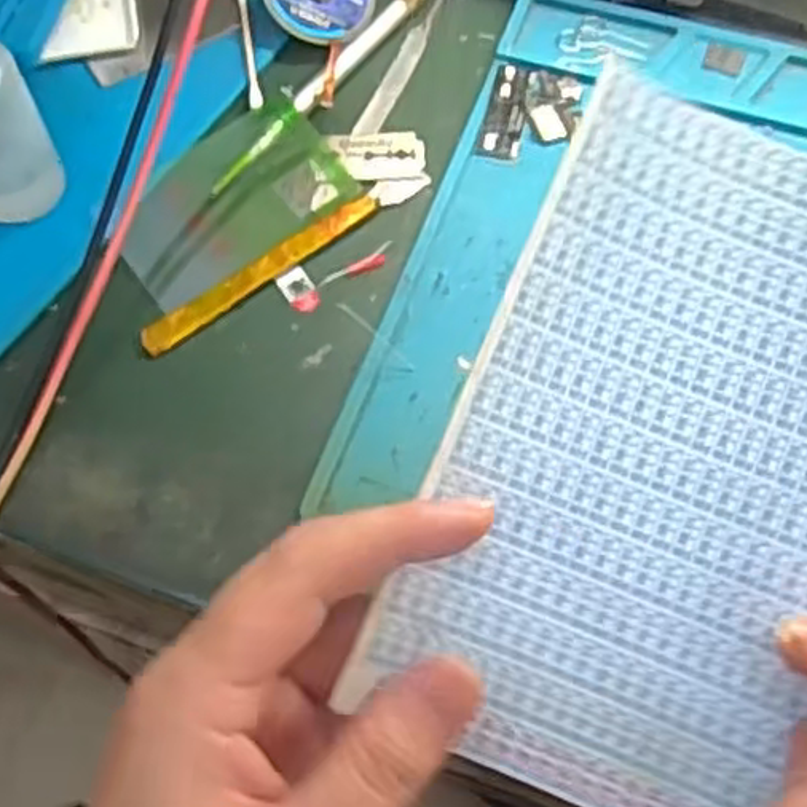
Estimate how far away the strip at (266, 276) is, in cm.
37.3
